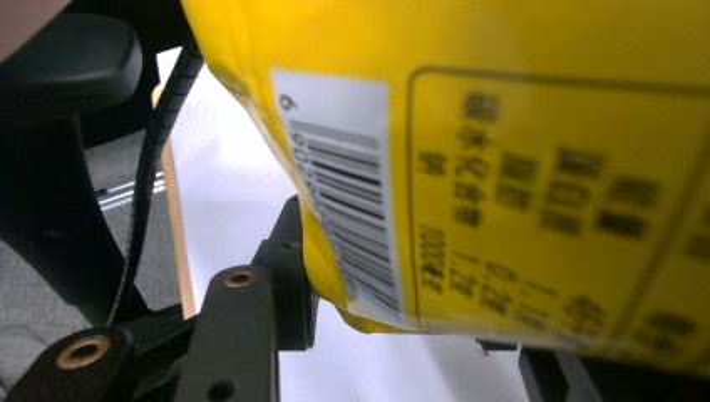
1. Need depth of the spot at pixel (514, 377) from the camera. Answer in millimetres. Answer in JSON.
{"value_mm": 142}
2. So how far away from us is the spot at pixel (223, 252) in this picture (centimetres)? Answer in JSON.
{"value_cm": 18.9}
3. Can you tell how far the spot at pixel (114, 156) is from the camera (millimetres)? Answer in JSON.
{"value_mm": 1151}
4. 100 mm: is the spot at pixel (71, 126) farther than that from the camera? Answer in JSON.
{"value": true}
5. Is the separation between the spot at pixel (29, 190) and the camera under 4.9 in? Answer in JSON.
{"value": false}
